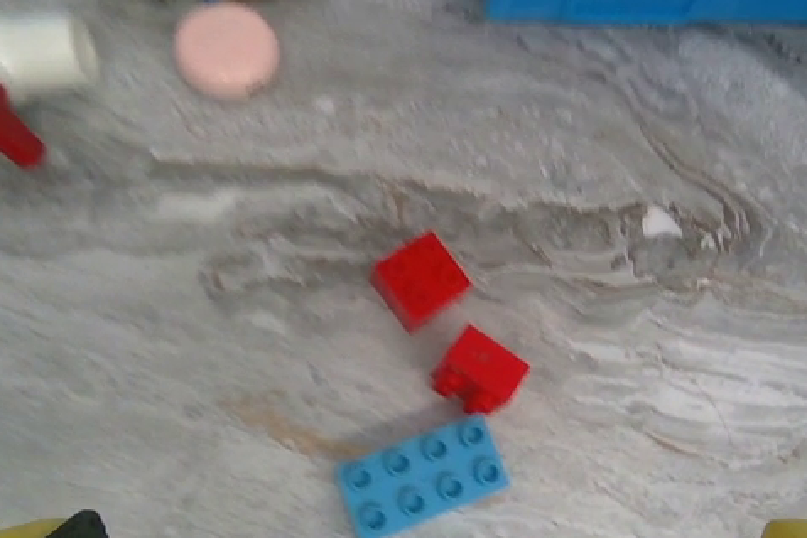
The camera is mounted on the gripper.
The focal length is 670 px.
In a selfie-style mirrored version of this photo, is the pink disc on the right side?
yes
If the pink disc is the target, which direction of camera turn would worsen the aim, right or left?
right
